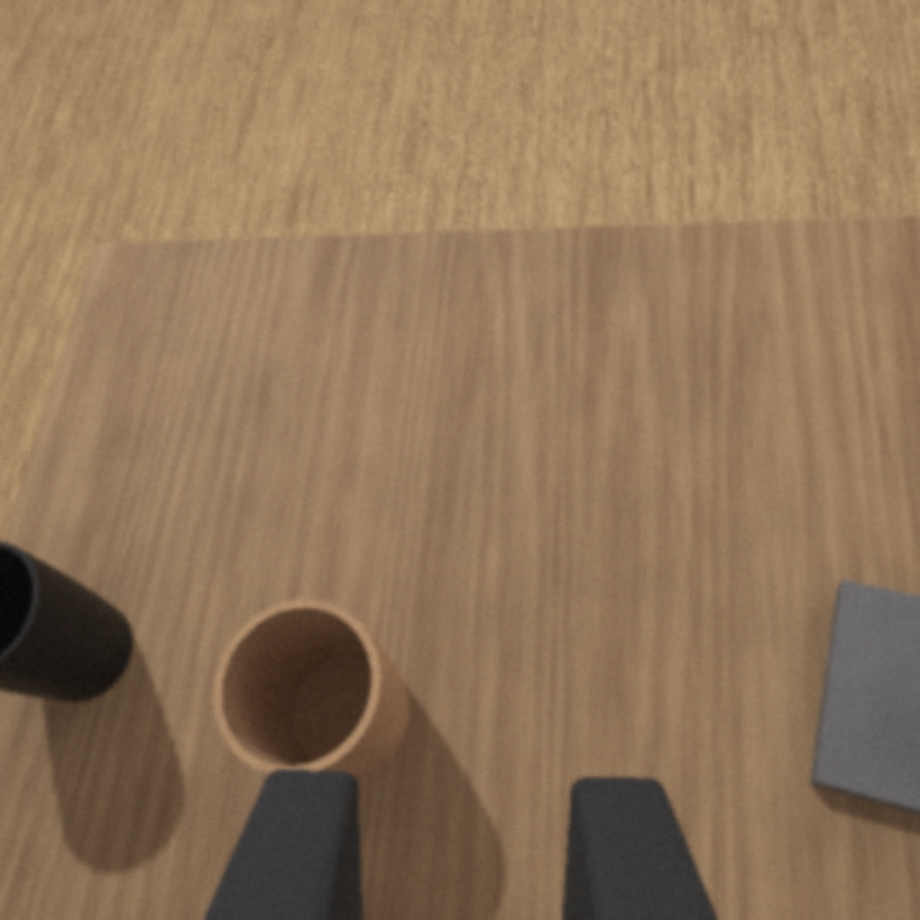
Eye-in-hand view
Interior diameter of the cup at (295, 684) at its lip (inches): 2
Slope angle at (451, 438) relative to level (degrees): 0
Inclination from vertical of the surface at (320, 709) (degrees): 90
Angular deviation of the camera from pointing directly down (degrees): 26
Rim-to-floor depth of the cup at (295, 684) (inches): 2
